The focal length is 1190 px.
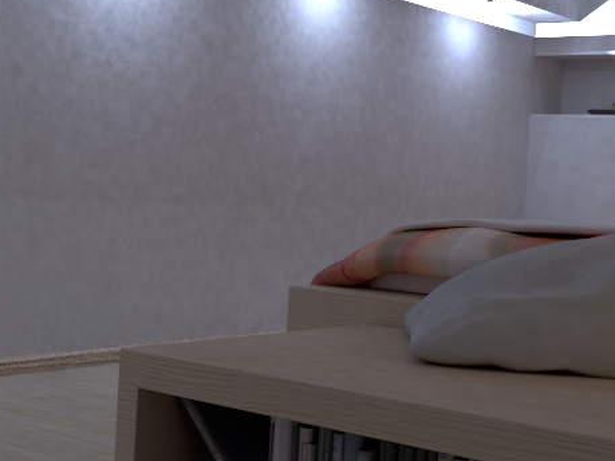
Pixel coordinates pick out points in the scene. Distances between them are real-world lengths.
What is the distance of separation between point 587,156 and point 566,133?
0.50ft

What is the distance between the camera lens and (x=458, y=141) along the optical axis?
5.01 meters

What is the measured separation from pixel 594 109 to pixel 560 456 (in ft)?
13.8

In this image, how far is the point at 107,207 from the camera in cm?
354

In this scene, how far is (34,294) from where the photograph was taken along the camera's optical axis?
132 inches

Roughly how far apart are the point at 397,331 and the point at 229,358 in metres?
0.52

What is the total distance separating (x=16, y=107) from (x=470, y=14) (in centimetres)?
237

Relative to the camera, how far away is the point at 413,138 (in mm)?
4744

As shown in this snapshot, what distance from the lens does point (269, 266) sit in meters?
4.12

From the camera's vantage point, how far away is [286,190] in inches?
164

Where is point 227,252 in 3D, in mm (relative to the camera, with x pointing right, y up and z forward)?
(-265, -73, 3947)

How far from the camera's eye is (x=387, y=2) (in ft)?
14.9

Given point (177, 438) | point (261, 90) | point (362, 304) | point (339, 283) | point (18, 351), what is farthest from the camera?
point (261, 90)

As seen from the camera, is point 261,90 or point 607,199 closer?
point 261,90

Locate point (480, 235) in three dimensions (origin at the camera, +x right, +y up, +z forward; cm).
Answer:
(34, -1, 232)

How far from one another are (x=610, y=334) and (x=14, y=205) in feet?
6.50

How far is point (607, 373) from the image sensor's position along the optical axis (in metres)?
1.74

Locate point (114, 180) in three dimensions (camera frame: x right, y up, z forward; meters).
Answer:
(-0.57, 0.15, 3.55)

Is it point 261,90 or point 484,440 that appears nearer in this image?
point 484,440

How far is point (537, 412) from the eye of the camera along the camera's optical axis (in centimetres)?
145

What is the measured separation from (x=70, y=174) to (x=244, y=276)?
823mm

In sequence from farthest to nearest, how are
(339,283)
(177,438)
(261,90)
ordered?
1. (261,90)
2. (339,283)
3. (177,438)

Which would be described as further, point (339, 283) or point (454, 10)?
point (454, 10)
